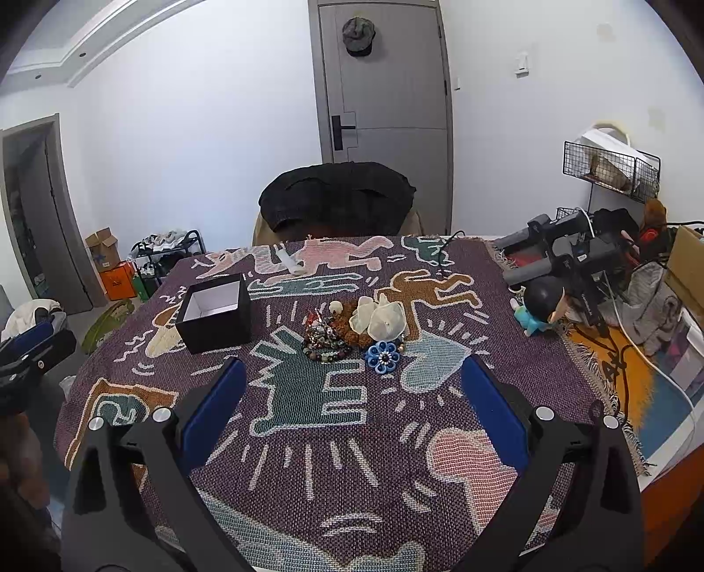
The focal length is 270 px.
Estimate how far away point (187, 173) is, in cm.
162.2
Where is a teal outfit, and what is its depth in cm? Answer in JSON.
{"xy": [522, 314], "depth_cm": 34.4}
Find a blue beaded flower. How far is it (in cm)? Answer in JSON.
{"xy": [382, 356], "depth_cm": 31.3}
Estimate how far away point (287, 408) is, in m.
0.275
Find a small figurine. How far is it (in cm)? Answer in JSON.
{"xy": [544, 306], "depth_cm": 28.9}
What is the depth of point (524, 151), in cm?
86.7
